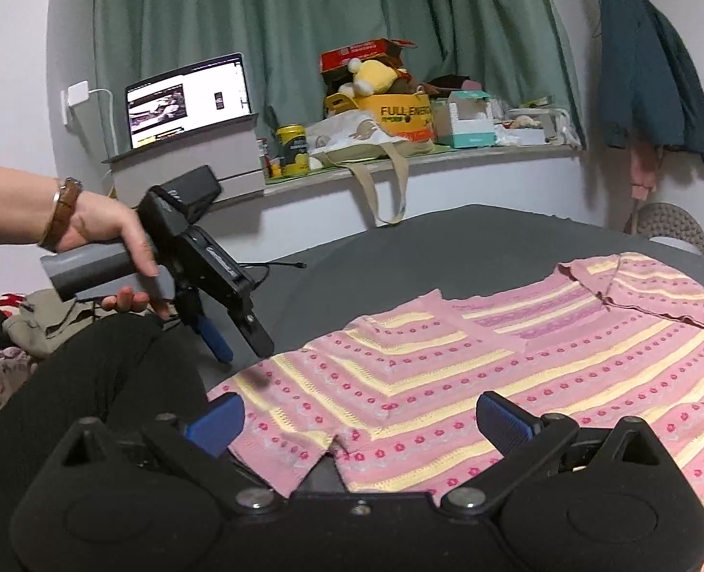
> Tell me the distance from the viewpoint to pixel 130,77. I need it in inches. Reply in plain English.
Pixel 130,77 is at a depth of 38.5 in.
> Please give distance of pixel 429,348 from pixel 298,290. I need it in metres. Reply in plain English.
The 3D distance between pixel 429,348 and pixel 298,290 comes to 0.266 m.
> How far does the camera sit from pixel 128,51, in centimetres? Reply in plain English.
The range from the camera to pixel 128,51 is 94.0 cm.
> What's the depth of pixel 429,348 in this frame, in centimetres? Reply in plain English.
Along the camera's viewing axis, pixel 429,348 is 35.7 cm out.
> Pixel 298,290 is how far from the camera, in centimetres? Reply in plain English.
Relative to the camera, pixel 298,290 sits at a depth of 56.0 cm.
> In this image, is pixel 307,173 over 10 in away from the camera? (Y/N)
Y
